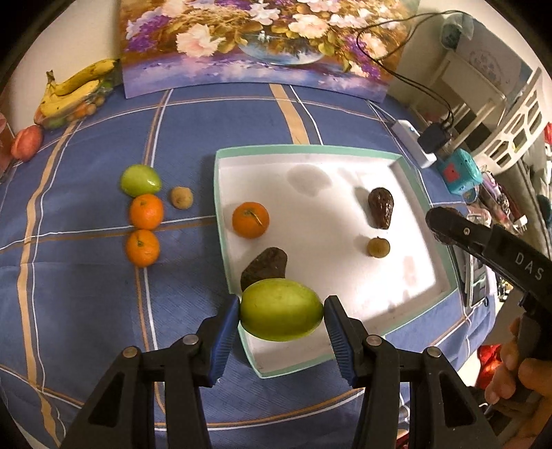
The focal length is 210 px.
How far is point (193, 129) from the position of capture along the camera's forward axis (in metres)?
0.25

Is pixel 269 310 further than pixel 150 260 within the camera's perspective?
No

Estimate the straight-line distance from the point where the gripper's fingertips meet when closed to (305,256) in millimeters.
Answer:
95

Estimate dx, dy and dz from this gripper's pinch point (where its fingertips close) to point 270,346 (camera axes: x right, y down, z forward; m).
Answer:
(-0.008, 0.061, 0.050)

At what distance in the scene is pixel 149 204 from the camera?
176mm

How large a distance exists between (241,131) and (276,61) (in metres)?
0.20

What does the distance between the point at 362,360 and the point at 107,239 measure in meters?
0.25

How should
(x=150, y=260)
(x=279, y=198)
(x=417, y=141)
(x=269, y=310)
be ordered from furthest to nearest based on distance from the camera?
(x=417, y=141)
(x=279, y=198)
(x=150, y=260)
(x=269, y=310)

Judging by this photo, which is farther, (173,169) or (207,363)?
(173,169)

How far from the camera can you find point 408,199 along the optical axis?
29.0cm

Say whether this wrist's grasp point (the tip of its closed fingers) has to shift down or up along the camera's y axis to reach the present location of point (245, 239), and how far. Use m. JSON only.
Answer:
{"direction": "up", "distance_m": 0.038}

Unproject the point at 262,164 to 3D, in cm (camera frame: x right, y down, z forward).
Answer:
(-2.0, -9.5, 24.7)

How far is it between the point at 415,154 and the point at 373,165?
0.16 metres

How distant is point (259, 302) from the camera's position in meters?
0.11

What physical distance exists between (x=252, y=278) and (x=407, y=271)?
20.5 centimetres

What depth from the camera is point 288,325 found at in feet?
0.35

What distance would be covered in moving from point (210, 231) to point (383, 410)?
205 mm

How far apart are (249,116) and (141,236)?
0.23 metres

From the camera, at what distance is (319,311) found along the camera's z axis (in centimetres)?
11.6

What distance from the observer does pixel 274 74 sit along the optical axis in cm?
31.9

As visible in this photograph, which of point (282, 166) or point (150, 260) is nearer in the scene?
point (150, 260)

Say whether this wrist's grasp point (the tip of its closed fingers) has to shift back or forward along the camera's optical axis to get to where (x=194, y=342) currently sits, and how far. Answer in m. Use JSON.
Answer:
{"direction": "back", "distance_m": 0.059}

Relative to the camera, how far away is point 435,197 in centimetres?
31.7

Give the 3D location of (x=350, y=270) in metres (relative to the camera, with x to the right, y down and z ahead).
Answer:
(0.079, 0.031, 0.224)

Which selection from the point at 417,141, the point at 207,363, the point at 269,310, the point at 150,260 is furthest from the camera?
the point at 417,141

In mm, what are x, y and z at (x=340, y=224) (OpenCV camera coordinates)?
(73, -21, 243)

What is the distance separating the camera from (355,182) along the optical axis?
27.4cm
